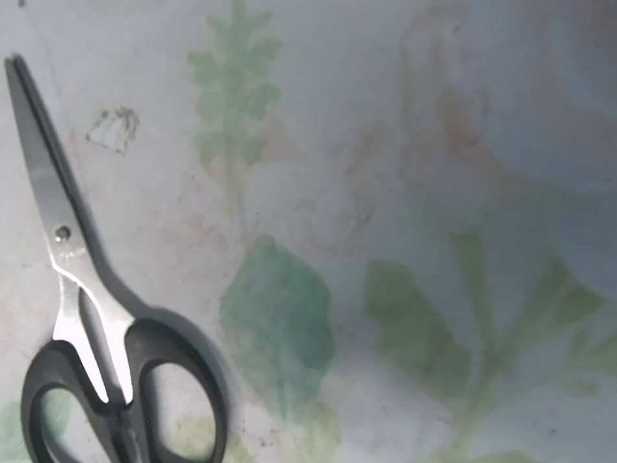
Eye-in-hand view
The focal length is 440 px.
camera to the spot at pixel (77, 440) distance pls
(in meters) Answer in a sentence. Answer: That's 0.117 meters.
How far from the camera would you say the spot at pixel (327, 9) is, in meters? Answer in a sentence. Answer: It's 0.109 meters away.
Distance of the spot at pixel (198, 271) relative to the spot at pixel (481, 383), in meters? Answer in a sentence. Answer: My estimate is 0.086 meters.
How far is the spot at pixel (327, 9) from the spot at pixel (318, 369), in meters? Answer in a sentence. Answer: I'd say 0.085 meters.
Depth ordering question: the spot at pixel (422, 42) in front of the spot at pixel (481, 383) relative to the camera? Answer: Yes.
